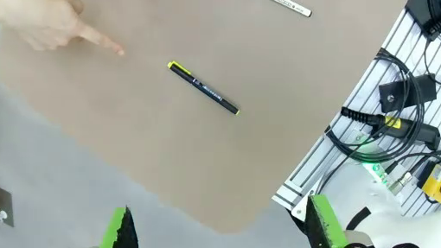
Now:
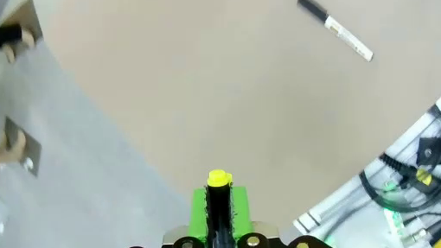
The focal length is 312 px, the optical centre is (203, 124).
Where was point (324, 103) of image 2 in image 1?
[276, 65]
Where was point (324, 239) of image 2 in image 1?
hidden
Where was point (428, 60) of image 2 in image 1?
[365, 3]
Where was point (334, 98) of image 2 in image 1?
[284, 59]
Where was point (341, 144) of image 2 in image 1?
[302, 102]
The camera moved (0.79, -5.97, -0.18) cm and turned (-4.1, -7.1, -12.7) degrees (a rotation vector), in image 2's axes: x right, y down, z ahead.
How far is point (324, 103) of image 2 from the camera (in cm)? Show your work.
In image 1: (276, 65)
Lens distortion: too large to triangulate
Depth ≈ 45.3 cm
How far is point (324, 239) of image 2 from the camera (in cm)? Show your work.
In image 1: hidden, so can't triangulate
Depth ≈ 64.9 cm
